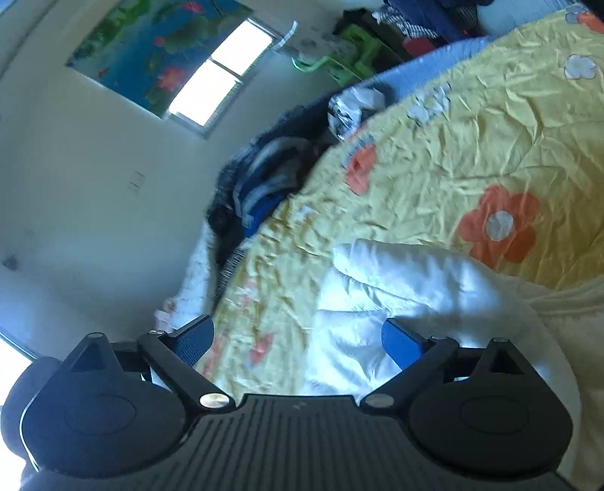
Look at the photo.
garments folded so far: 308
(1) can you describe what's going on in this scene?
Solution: it's a tilted view of a bedroom, with a black gripper in the foreground over a bed. a puffy white piece of fabric is lying on the bed, and there are piles of clothes or cloth along its far side. a window and a colorful picture are on the wall behind.
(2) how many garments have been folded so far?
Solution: 308 garments have been folded so far.
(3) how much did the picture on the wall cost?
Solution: can't tell from the photo.
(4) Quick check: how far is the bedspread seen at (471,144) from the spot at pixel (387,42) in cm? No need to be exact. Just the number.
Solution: 200
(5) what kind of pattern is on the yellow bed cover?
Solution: it has a pattern of big flowers, some of them reddish-orange.
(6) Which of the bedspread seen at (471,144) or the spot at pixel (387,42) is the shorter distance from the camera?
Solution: bedspread seen at (471,144)
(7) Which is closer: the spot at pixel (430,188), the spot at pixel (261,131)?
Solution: spot at pixel (430,188)
